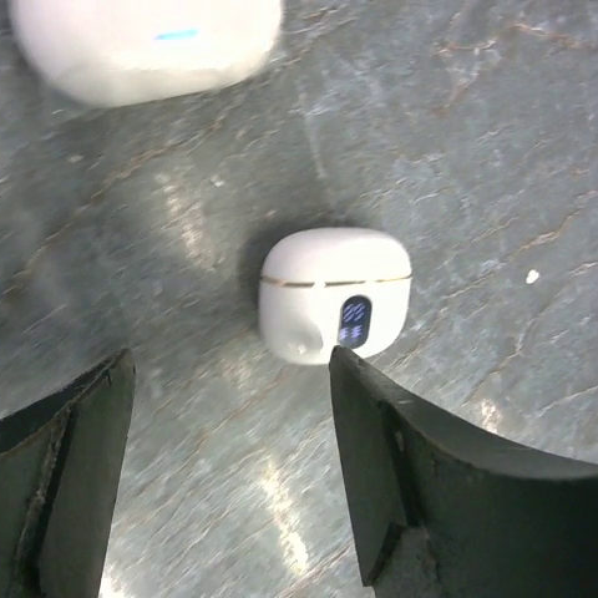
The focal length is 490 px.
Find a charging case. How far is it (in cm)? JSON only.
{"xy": [334, 289], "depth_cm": 15.0}
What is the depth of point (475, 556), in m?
0.062
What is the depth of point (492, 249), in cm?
20.5
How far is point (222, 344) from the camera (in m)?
0.167
